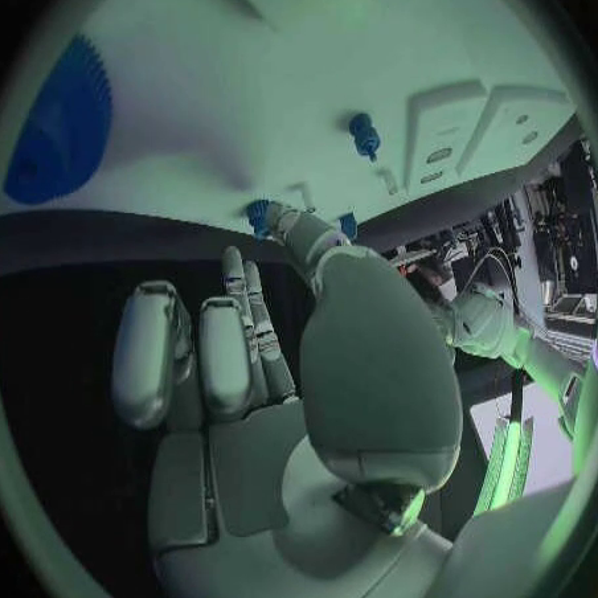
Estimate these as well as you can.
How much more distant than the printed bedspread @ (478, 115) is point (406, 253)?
not found
Find a blue peg and give the pixel.
(367, 134)
Is point (146, 199) less than 6cm away from where the picture was taken? Yes or no?
no
how far point (156, 244) from point (171, 204)
roughly 6.6cm
